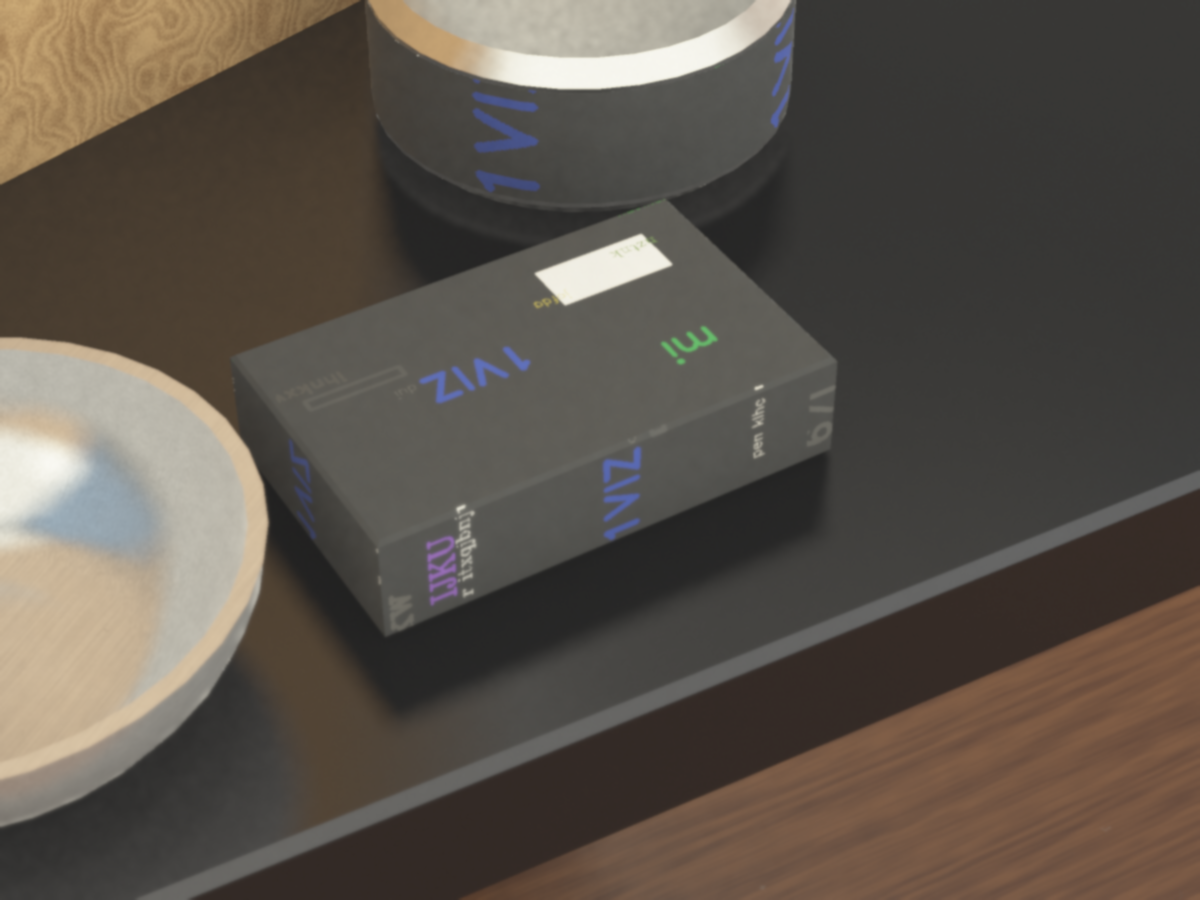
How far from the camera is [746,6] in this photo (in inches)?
18.70

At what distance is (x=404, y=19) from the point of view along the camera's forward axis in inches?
18.69

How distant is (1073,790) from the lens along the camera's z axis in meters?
1.520

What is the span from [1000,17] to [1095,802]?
1.045 meters

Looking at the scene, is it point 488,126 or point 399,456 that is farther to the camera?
point 488,126

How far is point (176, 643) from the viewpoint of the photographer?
388 mm

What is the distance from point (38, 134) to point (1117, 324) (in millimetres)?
212

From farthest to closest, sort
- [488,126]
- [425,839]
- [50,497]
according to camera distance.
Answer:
[488,126]
[50,497]
[425,839]

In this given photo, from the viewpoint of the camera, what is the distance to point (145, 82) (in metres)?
0.508

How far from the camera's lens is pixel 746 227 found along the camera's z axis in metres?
0.481

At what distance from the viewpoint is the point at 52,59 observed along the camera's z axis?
487mm

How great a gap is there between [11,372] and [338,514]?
60 millimetres

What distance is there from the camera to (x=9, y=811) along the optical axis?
13.63 inches

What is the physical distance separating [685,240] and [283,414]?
0.081 meters

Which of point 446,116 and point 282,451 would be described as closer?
point 282,451

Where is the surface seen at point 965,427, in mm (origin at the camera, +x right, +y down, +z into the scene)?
(64, -4, 438)

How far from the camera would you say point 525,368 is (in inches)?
16.42

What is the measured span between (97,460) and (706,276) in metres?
0.109

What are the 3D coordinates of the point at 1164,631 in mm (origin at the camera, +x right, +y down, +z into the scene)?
(365, 117, 1620)

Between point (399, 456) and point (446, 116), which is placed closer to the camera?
point (399, 456)

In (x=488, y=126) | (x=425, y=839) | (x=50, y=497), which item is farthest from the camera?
(x=488, y=126)

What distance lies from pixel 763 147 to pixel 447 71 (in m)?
0.070

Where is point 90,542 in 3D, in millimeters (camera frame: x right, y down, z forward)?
(-83, 15, 407)
